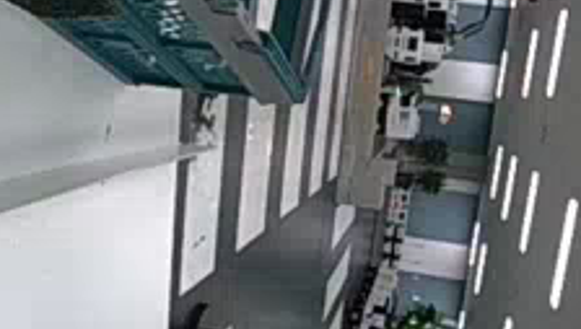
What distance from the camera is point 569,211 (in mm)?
6002

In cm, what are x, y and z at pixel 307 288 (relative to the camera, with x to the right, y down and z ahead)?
(17.9, 127.3, 570.4)

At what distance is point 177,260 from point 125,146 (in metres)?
2.06

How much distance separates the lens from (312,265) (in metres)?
5.84

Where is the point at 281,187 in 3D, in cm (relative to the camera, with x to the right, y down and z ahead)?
(-5.9, 17.3, 411.6)

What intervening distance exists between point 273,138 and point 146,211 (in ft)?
10.46

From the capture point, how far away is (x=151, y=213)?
1.910ft

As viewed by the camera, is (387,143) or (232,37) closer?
(232,37)

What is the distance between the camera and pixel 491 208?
11786mm

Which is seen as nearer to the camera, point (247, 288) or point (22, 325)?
point (22, 325)

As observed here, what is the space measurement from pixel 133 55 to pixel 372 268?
43.485 ft

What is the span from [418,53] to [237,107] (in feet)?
21.74

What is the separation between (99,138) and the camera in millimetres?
481

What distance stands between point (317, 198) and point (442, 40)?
5.28 metres

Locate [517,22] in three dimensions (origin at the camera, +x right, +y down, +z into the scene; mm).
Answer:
(4994, -3141, 12109)

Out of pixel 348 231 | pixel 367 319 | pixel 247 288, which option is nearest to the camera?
pixel 247 288

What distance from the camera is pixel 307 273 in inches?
219.79

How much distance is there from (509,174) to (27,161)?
11.15 metres

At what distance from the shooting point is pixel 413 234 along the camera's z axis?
13.93 m

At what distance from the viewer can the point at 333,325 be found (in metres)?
7.98

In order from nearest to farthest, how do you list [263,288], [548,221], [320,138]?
[263,288] < [320,138] < [548,221]

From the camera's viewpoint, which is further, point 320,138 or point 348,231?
point 348,231

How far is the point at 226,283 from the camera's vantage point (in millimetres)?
3210
